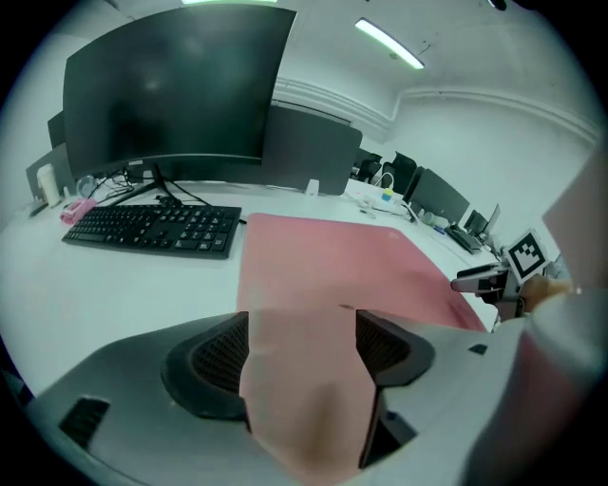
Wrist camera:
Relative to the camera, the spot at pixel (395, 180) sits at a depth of 1.349 m.
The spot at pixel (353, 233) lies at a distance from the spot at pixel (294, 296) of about 0.221 m.
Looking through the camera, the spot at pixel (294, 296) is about 0.162 m away.
